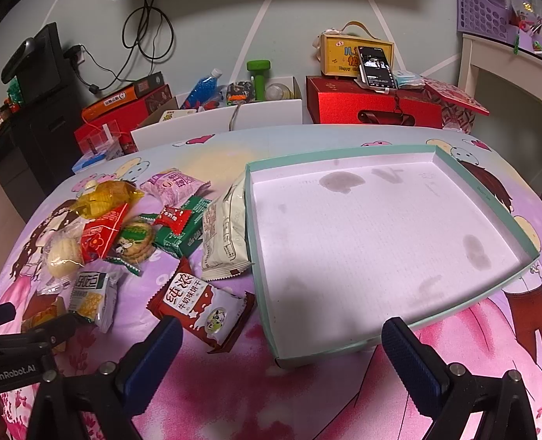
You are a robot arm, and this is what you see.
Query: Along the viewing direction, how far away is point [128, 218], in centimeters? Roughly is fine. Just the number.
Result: 28
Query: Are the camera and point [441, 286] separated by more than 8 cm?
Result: Yes.
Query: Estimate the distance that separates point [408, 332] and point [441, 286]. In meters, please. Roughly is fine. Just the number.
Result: 0.13
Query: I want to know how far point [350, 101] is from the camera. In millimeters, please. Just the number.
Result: 476
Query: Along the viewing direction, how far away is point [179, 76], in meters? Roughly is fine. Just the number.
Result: 0.68
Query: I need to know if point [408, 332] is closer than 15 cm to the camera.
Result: Yes.
